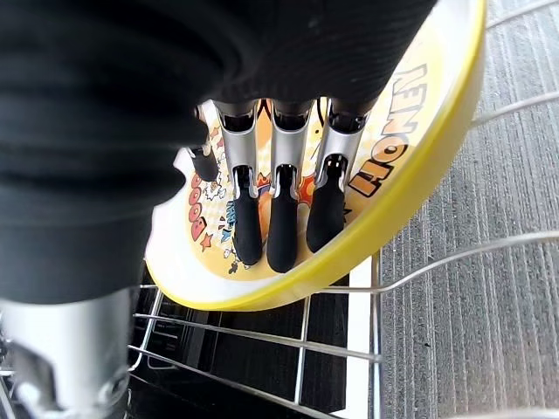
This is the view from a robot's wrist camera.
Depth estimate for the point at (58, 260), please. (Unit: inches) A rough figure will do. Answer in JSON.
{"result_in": 2}
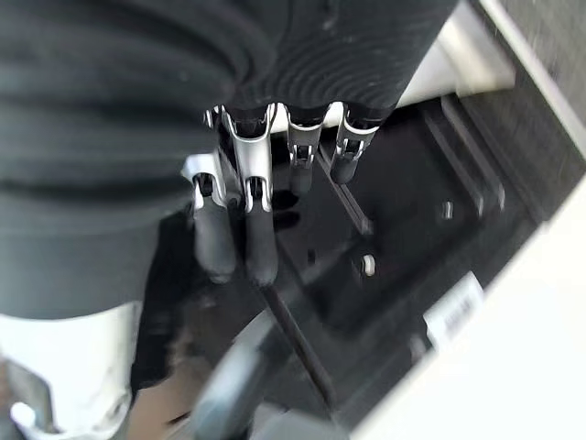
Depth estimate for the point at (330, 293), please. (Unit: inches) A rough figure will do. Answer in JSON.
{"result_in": 6}
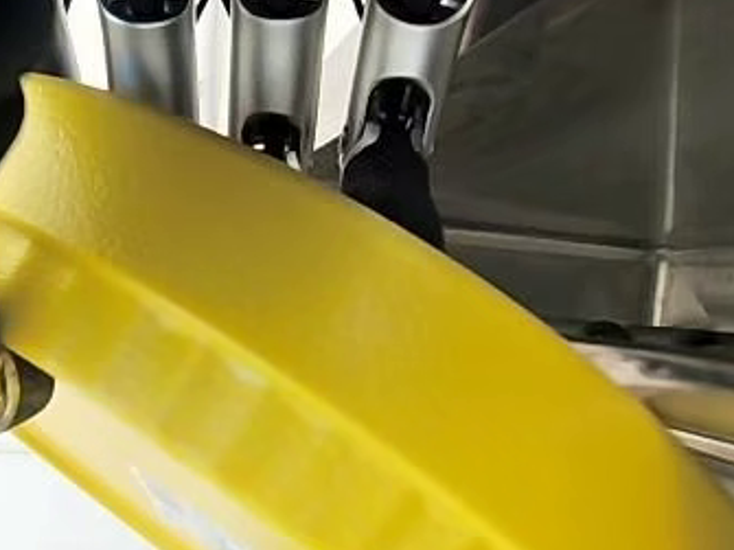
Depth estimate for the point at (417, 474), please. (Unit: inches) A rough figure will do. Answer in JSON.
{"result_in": 3}
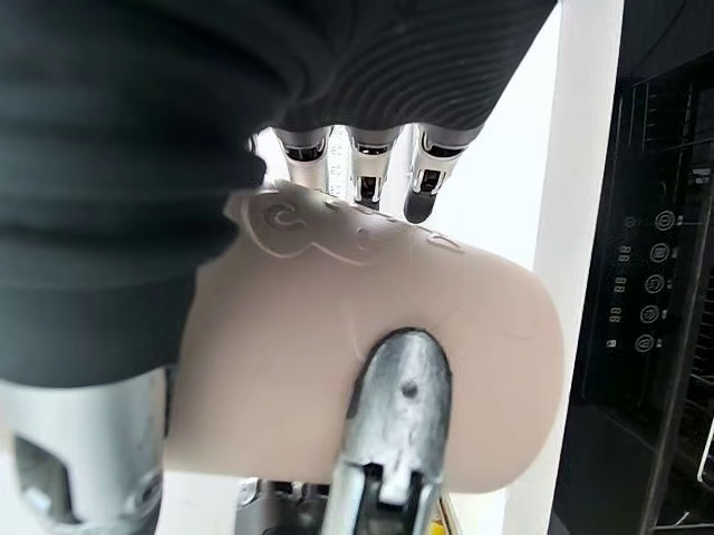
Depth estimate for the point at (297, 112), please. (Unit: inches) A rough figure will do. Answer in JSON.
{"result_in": 3}
